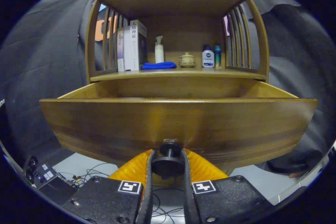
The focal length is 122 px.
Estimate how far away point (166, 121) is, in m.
0.139
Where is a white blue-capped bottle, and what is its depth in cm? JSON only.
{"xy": [208, 56], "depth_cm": 55.4}
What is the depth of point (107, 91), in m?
0.379
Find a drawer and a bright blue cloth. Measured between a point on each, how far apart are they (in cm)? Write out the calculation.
Drawer: at (177, 122), depth ≈ 14.0 cm
Bright blue cloth: at (159, 65), depth ≈ 48.7 cm
Difference across the image ≈ 21.0 cm
Depth difference = 48.7 - 14.0 = 34.7 cm
Straight-line distance = sqrt(difference across the image^2 + depth difference^2) = sqrt(21.0^2 + 34.7^2) = 40.6 cm
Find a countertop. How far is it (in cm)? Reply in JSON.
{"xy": [177, 74], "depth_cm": 29.8}
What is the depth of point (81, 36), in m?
0.805
